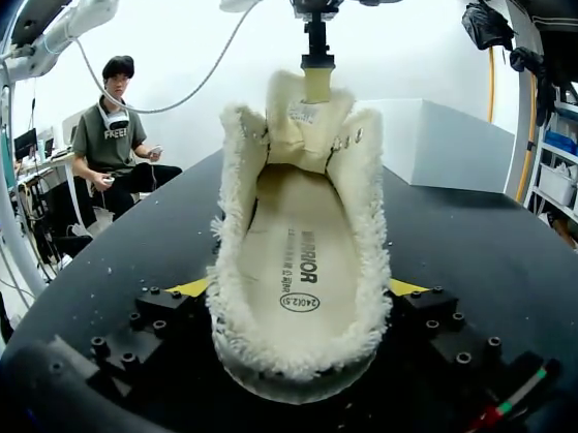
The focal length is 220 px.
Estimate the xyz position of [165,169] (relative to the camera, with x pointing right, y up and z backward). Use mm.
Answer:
(-760, 274, -1167)

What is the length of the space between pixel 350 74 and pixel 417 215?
4.739 ft

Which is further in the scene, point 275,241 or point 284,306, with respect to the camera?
point 275,241

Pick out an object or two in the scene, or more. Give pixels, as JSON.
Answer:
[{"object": "raised tongue", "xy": [303, 113]}]

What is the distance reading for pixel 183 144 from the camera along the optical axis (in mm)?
1559

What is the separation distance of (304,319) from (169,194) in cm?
24.5

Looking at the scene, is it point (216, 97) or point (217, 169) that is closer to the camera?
point (217, 169)

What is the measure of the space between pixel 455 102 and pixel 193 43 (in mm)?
2127

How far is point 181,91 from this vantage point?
133.3 cm

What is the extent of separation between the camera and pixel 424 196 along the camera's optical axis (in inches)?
10.62

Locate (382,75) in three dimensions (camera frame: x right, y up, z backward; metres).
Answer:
(0.658, 0.997, -1.212)

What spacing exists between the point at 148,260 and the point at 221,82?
62.90 inches

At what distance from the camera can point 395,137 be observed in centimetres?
35.4

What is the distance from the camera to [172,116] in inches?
56.75

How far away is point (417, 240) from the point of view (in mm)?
176

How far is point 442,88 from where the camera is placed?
116.6 cm

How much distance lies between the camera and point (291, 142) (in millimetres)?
183
